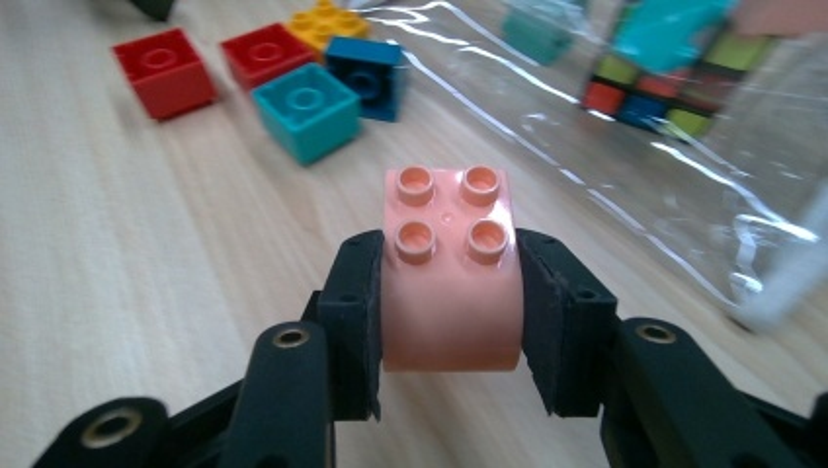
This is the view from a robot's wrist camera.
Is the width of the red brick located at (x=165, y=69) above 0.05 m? no
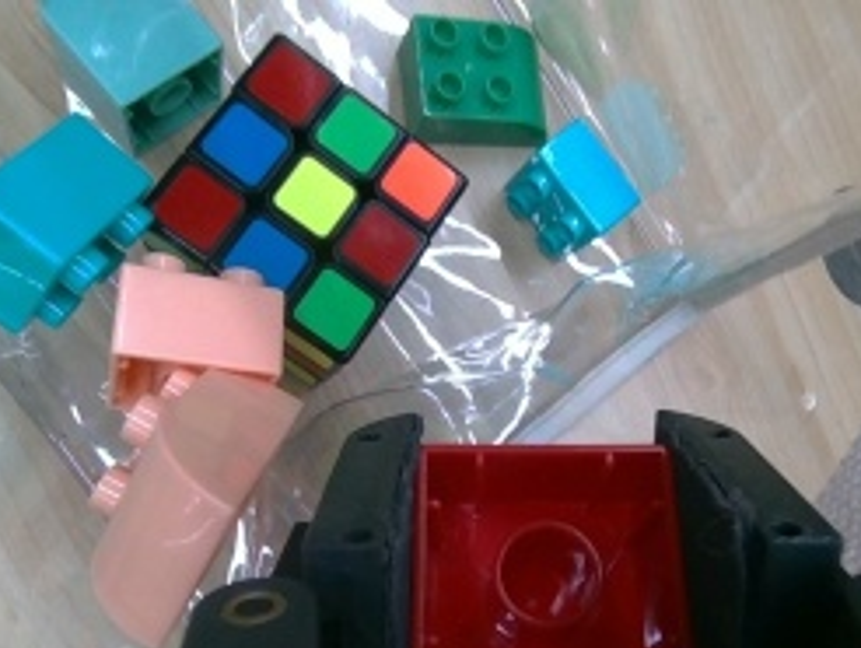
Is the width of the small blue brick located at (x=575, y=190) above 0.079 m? no
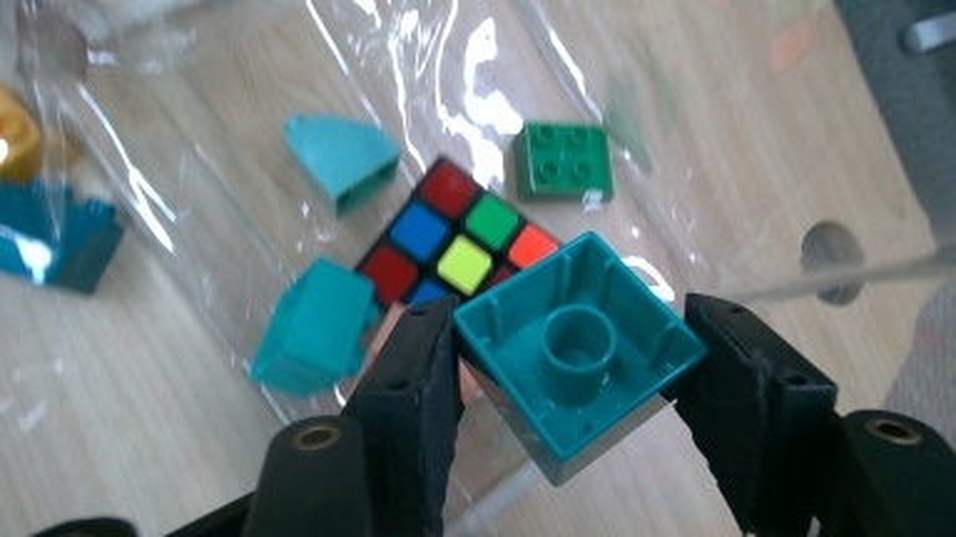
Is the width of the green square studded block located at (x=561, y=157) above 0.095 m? no
